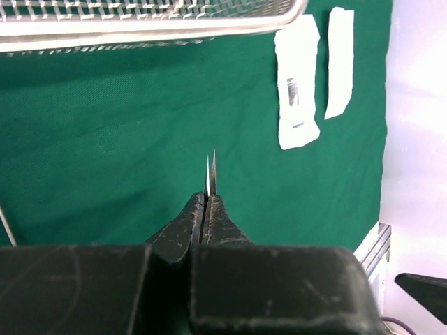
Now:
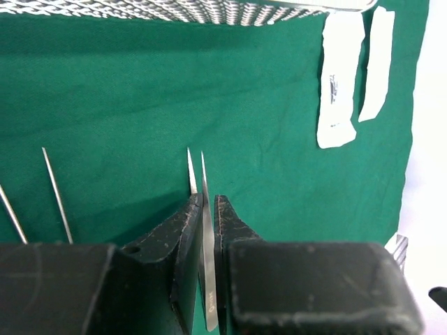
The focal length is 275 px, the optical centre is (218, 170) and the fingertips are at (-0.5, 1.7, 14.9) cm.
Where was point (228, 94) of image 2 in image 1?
[177, 109]
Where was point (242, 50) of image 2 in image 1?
[187, 65]
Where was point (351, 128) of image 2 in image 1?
[315, 127]
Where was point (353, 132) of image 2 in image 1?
[317, 131]
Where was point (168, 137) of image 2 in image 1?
[116, 155]
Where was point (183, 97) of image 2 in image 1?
[129, 117]
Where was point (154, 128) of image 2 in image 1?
[101, 149]
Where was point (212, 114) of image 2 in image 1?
[162, 129]
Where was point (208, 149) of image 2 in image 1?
[161, 163]
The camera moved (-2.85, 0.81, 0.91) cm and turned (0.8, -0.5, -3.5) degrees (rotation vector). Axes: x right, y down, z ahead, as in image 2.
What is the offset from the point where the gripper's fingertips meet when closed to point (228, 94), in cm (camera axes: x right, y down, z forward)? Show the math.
In image 1: (177, 109)
Lens distortion: small
Corrected for the turn = (177, 109) rotated by (-0.8, 0.5, 3.5) degrees = (183, 111)
Parallax in x = 183 - 228 = -45 px
Pixels from centre = 183 - 218 = -35 px
Depth = (focal length × move right - pixels from centre × move ahead) / parallax = (275 × (-2.85) - (-35) × 0.91) / (-45) = (-783.75 - (-31.85)) / (-45) = -751.9 / (-45) = 16.7 cm
Right of the camera = (x - centre x) × depth / focal length = (228 - 218) × 16.7 / 275 = 0.6 cm
Down from the camera = (y - centre y) × depth / focal length = (94 - 170) × 16.7 / 275 = -4.6 cm
From the fingertips = (right, down, depth) - fingertips = (0.6, -4.6, 16.7) - (-0.5, 1.7, 14.9) = (1.1, -6.3, 1.8) cm
Is that point where the fingertips would close? no
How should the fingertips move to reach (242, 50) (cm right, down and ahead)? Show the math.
In image 1: (187, 65)
Lens distortion: small
Corrected for the turn = (187, 65) rotated by (-0.8, 0.5, 3.5) degrees = (196, 68)
Parallax in x = 196 - 242 = -46 px
Pixels from centre = 196 - 218 = -22 px
Depth = (focal length × move right - pixels from centre × move ahead) / parallax = (275 × (-2.85) - (-22) × 0.91) / (-46) = (-783.75 - (-20.02)) / (-46) = -763.73 / (-46) = 16.6 cm
Right of the camera = (x - centre x) × depth / focal length = (242 - 218) × 16.6 / 275 = 1.4 cm
Down from the camera = (y - centre y) × depth / focal length = (50 - 170) × 16.6 / 275 = -7.2 cm
From the fingertips = (right, down, depth) - fingertips = (1.4, -7.2, 16.6) - (-0.5, 1.7, 14.9) = (1.9, -8.9, 1.7) cm
Is that point where the fingertips would close? no
